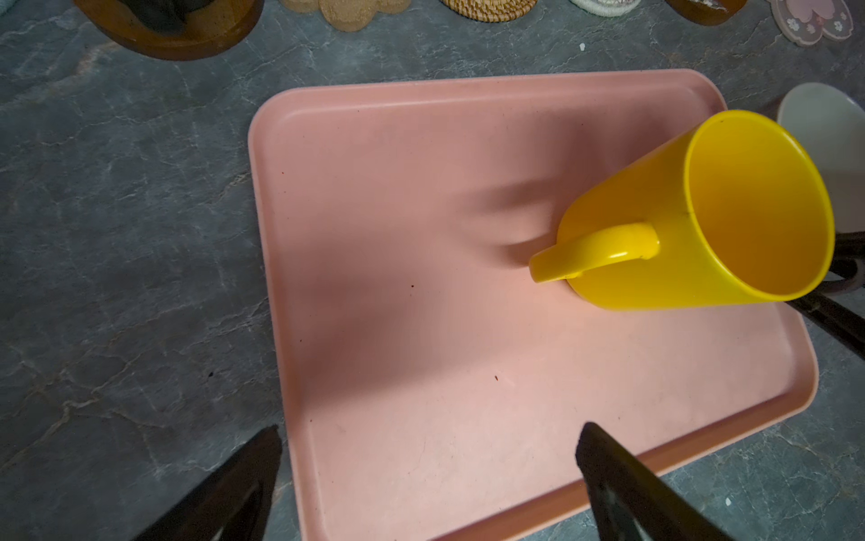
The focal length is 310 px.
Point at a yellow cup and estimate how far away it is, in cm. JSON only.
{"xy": [740, 175], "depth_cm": 15.8}
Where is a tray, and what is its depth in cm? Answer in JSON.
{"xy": [448, 367], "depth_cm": 19.0}
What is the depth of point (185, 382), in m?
0.164
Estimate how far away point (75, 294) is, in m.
0.161
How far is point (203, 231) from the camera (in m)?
0.179
